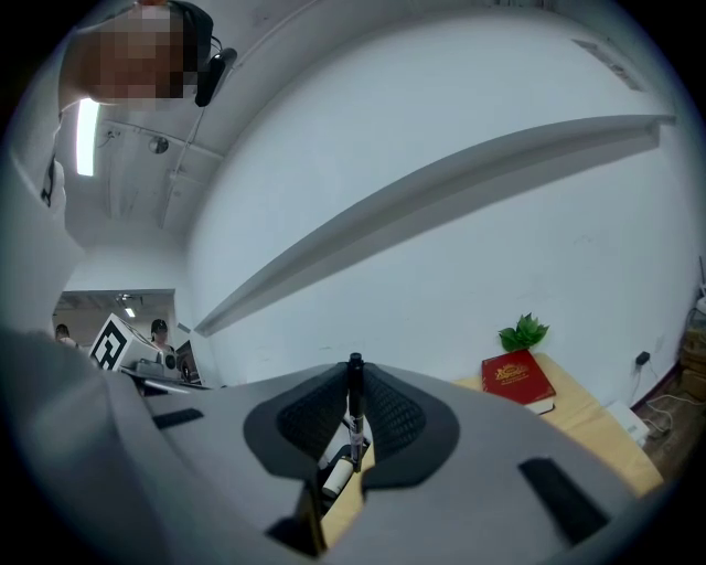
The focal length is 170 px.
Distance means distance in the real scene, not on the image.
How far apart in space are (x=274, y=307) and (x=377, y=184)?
0.948 m

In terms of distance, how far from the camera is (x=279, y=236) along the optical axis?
0.765 m

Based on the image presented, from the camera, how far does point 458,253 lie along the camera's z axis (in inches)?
22.05

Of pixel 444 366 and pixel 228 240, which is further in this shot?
pixel 228 240

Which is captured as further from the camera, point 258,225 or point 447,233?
point 258,225

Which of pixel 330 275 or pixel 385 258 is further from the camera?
pixel 330 275

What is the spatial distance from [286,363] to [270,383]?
1.127 meters

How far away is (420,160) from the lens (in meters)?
0.456

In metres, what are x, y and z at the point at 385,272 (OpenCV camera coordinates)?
(0.130, -0.044, 0.692)

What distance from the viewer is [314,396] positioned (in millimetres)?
73

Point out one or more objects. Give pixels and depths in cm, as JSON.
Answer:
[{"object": "marker", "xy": [353, 412], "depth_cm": 10.8}]

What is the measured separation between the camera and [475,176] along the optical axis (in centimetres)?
50.7

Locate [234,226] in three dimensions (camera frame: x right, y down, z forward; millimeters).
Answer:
(-883, -410, 1036)

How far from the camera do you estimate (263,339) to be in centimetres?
112.1

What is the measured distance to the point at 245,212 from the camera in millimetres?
959

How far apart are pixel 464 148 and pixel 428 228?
31.5cm

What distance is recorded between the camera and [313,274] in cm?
87.1

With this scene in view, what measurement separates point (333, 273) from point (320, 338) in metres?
0.358
